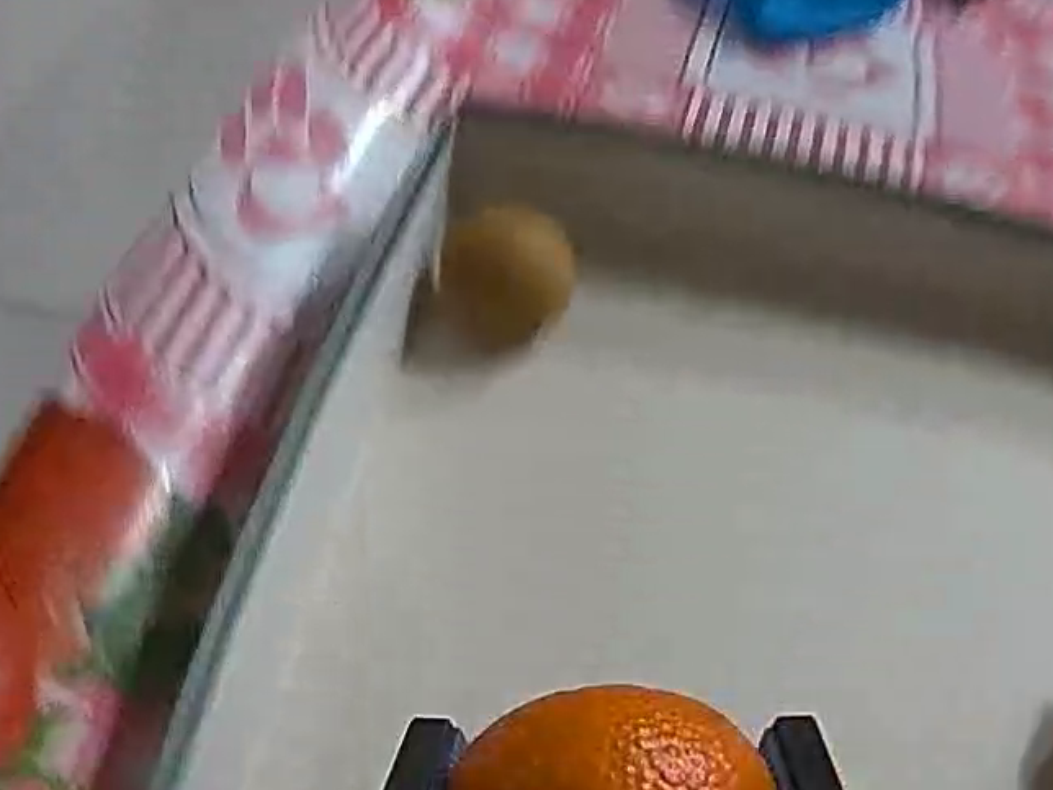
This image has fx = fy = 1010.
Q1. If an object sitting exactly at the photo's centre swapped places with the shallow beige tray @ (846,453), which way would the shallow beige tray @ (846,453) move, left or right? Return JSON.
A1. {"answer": "left"}

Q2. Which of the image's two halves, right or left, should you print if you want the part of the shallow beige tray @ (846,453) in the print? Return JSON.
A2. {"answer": "right"}

